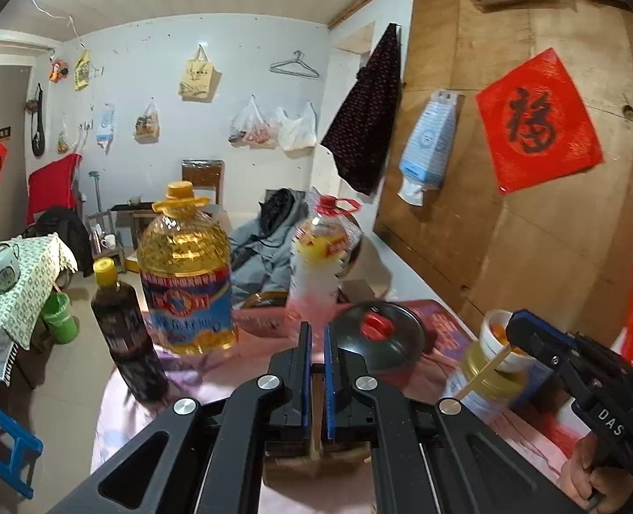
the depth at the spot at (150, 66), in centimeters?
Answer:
152.3 cm
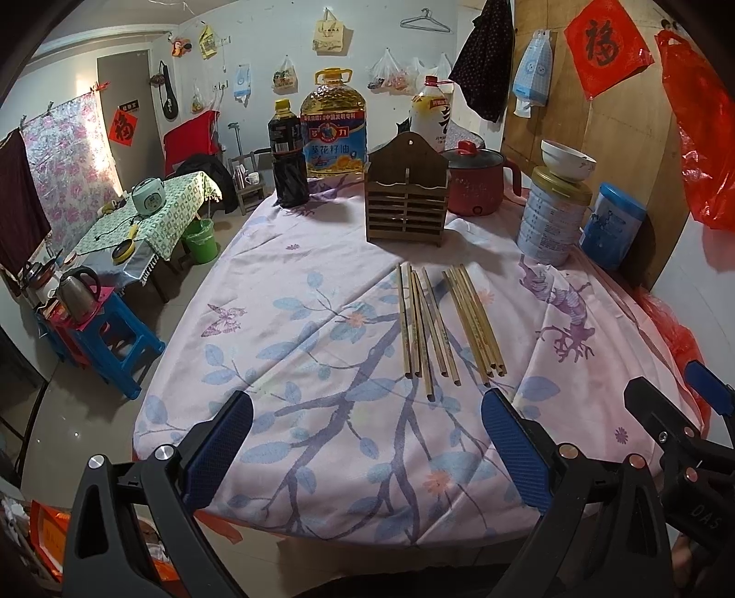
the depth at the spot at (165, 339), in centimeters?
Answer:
129.5 cm
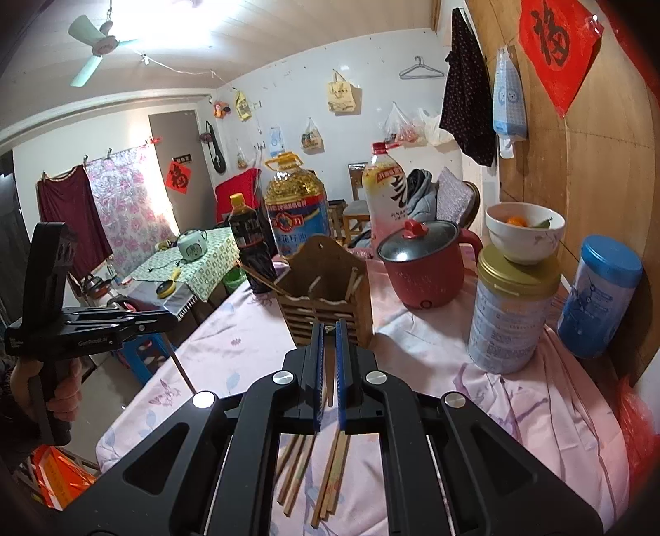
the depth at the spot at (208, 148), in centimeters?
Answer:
280.1 cm
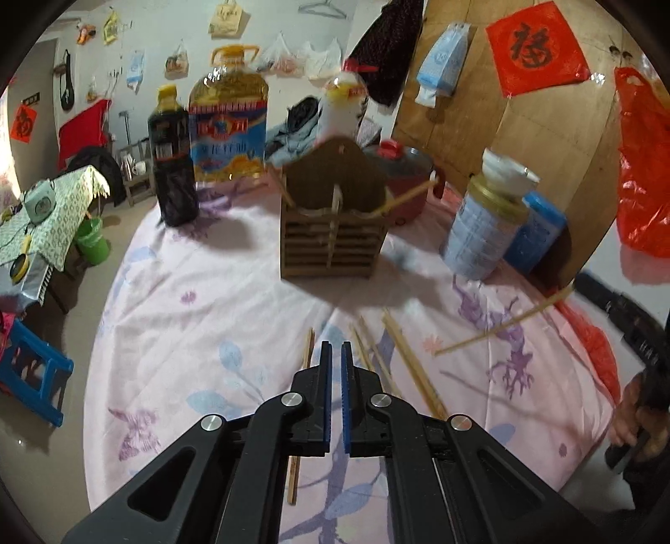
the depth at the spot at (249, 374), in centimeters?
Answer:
26.9 cm
